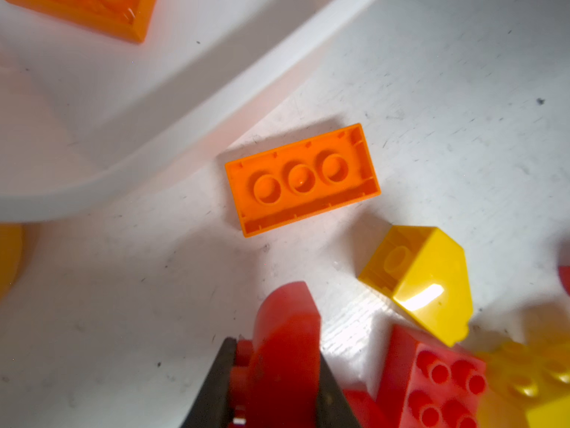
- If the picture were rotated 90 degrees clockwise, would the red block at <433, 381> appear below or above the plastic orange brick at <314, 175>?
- below
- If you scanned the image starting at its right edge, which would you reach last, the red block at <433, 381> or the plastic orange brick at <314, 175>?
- the plastic orange brick
